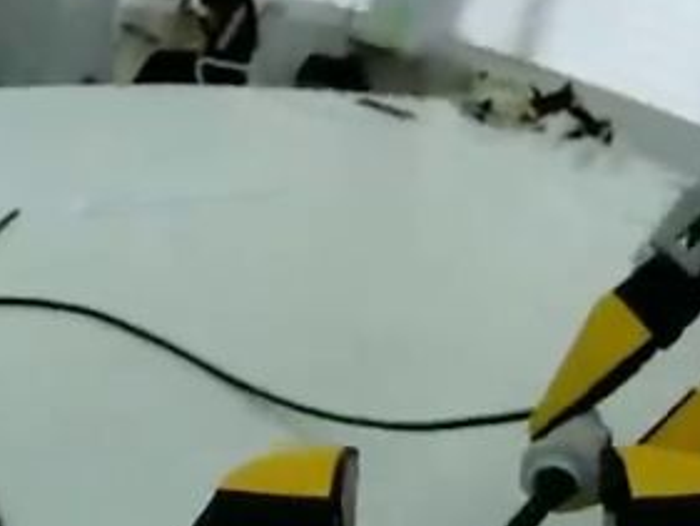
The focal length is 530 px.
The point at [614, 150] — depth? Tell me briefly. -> Approximately 1.8 meters.
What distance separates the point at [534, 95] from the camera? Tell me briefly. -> Depth: 1.7 meters.
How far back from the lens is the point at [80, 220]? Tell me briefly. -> Close to 0.5 meters.
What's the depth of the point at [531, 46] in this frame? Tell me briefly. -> 2.5 meters from the camera.
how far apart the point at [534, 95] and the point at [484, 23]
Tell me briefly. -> Around 1.1 meters, point to point.
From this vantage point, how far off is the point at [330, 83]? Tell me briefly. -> 1.7 meters or so.
